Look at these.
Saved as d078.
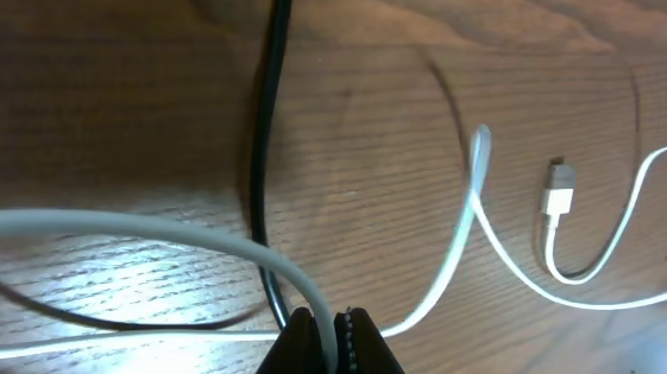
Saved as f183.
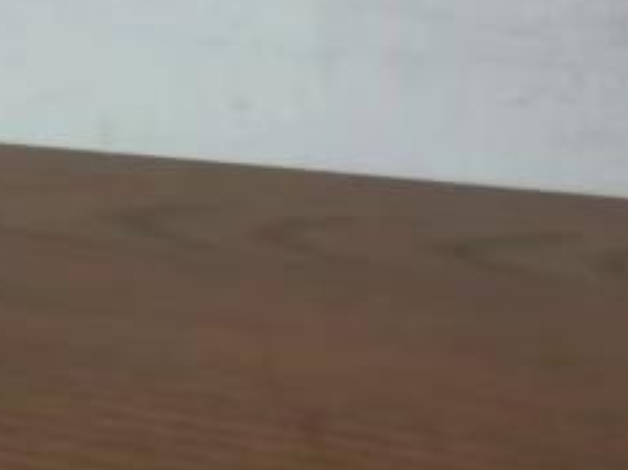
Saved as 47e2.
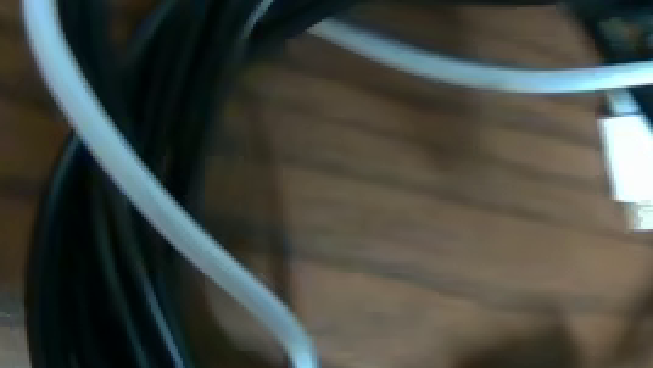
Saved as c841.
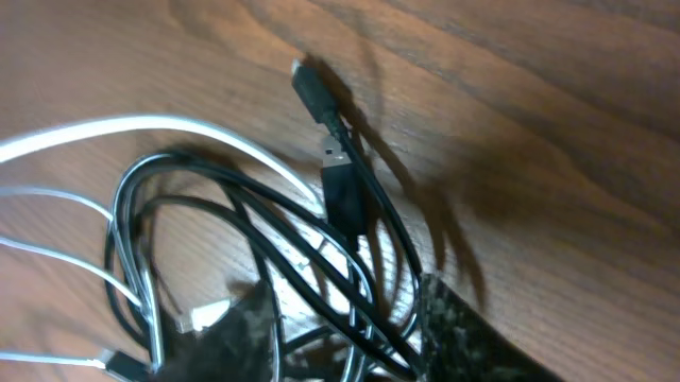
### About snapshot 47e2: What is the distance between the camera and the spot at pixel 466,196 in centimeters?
13.5 cm

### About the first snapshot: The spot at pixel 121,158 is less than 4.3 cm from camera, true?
Nope

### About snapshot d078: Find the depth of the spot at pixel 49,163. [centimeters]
9.5 cm

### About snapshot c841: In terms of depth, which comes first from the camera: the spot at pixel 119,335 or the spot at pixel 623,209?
The spot at pixel 623,209

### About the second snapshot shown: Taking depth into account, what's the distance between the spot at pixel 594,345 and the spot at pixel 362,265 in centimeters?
12.6 cm

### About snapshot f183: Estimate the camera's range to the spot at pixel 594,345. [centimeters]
48.1 cm

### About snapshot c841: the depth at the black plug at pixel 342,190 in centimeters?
13.1 cm

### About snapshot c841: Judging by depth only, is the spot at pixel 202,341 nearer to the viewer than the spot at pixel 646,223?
Yep

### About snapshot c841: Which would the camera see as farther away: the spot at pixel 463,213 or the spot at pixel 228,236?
The spot at pixel 228,236

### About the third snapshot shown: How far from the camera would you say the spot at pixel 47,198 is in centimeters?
10.5 cm

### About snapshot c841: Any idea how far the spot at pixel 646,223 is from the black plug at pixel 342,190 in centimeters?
9.6 cm

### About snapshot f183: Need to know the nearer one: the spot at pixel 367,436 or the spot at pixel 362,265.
The spot at pixel 367,436

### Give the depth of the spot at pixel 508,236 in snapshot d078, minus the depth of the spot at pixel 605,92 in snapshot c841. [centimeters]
9.8 cm

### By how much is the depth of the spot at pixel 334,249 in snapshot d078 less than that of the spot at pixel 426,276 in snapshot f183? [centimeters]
37.2 cm

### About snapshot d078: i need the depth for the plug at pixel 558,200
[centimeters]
21.1 cm

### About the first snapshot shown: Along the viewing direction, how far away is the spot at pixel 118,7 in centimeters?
9.4 cm

